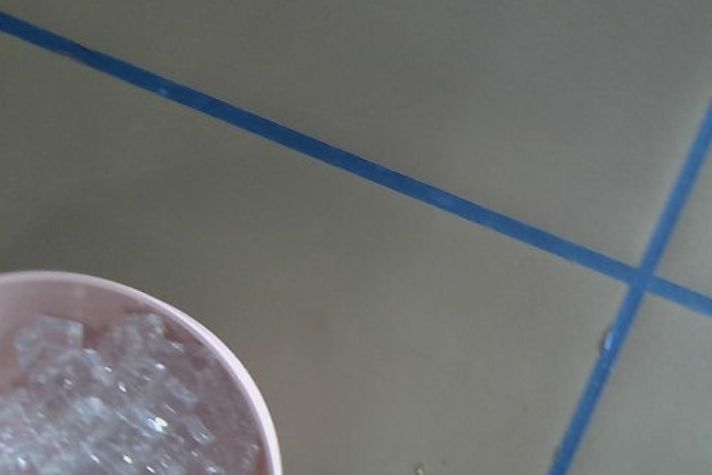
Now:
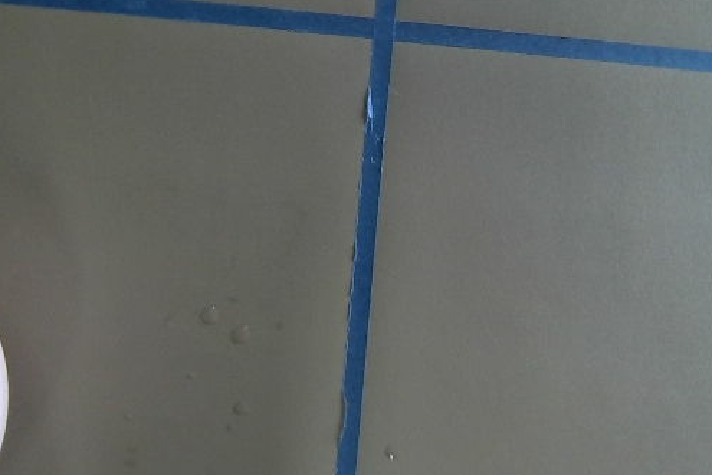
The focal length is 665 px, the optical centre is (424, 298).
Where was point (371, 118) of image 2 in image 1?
[606, 349]
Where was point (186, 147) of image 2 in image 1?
[447, 327]
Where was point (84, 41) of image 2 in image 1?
[392, 215]
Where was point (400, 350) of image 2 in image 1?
out of view
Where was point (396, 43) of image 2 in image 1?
[647, 294]
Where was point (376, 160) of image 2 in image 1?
[598, 384]
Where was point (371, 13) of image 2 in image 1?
[636, 263]
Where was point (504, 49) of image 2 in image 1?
out of view
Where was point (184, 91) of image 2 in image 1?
[461, 281]
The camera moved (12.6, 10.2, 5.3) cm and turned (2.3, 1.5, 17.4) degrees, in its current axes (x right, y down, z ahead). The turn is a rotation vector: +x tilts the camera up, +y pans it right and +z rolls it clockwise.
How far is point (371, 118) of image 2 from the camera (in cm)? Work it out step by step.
In image 1: (606, 349)
Lens distortion: small
Corrected for the turn = (606, 349) rotated by (-2.3, -1.5, -17.4) degrees = (599, 321)
Disparity in x = 599 - 371 = 228 px
Pixels from centre = 599 - 424 = 175 px
Depth = (focal length × move right - pixels from centre × move ahead) / disparity = (665 × 12.6 - 175 × 5.3) / 228 = (8379 - 927.5) / 228 = 7451.5 / 228 = 32.7 cm
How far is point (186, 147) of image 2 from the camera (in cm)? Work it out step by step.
In image 1: (447, 327)
Lens distortion: small
Corrected for the turn = (447, 327) rotated by (-2.3, -1.5, -17.4) degrees = (442, 348)
Disparity in x = 442 - 186 = 256 px
Pixels from centre = 442 - 424 = 18 px
Depth = (focal length × move right - pixels from centre × move ahead) / disparity = (665 × 12.6 - 18 × 5.3) / 256 = (8379 - 95.4) / 256 = 8283.6 / 256 = 32.4 cm
